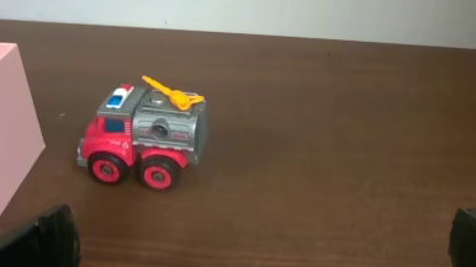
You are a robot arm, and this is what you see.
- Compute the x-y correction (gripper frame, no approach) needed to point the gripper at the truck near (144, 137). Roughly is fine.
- Left 10 cm; down 10 cm
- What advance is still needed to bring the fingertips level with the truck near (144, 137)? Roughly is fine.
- 19 cm
